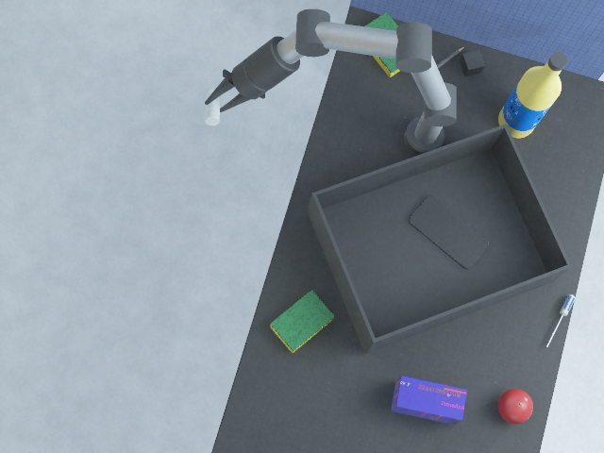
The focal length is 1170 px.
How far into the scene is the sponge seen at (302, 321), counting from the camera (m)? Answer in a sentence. Along the camera's viewing axis, the sponge seen at (302, 321) is 2.20 meters out.
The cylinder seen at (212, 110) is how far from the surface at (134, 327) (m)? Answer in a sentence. The actual distance between the surface at (134, 327) and the cylinder seen at (212, 110) is close to 0.93 meters.
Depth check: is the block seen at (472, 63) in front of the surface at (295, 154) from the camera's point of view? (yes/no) yes
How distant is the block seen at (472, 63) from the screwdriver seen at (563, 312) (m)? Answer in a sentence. Measured point to point, the screwdriver seen at (563, 312) and the block seen at (472, 63) are 0.53 meters apart.
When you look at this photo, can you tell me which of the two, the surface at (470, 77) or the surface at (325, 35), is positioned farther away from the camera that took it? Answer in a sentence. Of the surface at (470, 77) and the surface at (325, 35), the camera is farther from the surface at (470, 77).
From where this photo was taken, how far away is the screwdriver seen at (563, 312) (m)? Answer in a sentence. From the viewpoint of this photo, the screwdriver seen at (563, 312) is 2.25 meters away.
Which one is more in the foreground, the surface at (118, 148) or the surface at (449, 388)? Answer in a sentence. Looking at the surface at (118, 148) and the surface at (449, 388), what sits nearer the lens is the surface at (449, 388).
